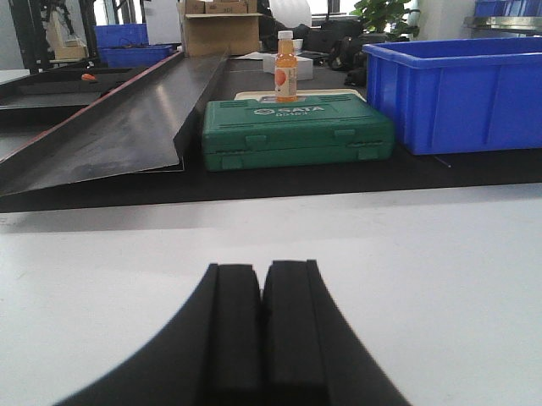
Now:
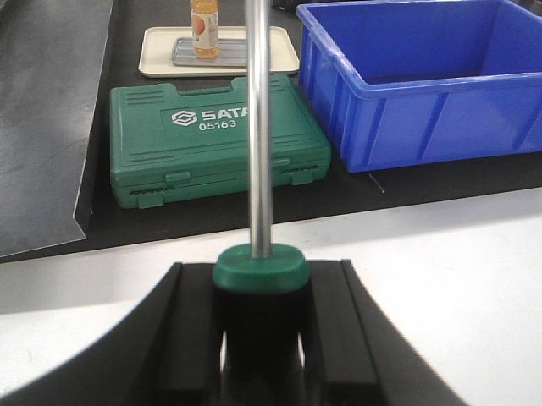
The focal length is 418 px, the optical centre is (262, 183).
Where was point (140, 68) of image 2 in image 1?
hidden
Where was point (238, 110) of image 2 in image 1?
[310, 108]
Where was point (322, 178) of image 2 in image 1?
[387, 158]
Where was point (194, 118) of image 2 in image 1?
[272, 111]
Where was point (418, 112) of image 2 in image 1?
[475, 89]
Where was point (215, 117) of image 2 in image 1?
[290, 111]
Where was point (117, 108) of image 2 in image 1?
[211, 108]
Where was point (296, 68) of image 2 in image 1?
hidden
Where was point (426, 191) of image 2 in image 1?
[496, 172]
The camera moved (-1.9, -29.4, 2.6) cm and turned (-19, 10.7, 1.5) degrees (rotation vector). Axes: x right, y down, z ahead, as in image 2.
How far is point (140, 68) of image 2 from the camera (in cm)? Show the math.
In image 1: hidden, so can't triangulate
Depth by eye ≈ 94.5 cm
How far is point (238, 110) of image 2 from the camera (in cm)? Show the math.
In image 1: (310, 108)
Lens distortion: small
Without the rotation = (310, 108) rotated by (19, -10.7, -1.5) degrees = (228, -50)
Disparity in y = -50 - 110 = -160 px
Pixels from centre = -50 - 183 = -233 px
Depth = (focal length × move down - pixels from centre × move ahead) / disparity = (418 × (-29.4) - (-233) × 2.6) / (-160) = (-12289.2 - (-605.8)) / (-160) = -11683.4 / (-160) = 73.0 cm
